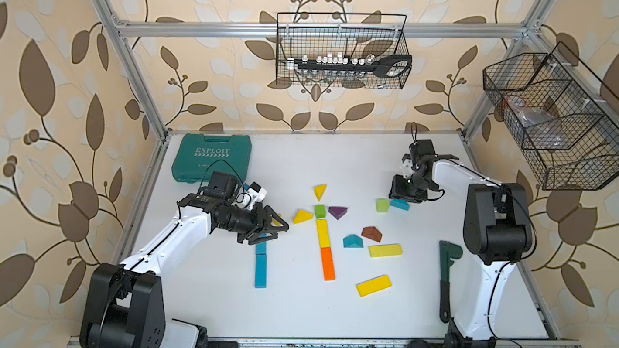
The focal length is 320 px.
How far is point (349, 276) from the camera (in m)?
0.878
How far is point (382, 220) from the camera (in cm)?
101.8
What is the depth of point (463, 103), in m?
1.159
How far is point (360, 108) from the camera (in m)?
1.182
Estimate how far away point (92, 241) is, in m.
0.864
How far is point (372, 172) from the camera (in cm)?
109.2
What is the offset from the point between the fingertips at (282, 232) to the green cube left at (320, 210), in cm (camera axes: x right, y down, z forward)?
11.3, -2.7, 19.7
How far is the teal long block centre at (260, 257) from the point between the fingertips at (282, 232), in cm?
15.4
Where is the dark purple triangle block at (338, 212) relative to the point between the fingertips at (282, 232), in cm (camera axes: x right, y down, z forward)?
16.6, -2.4, 17.9
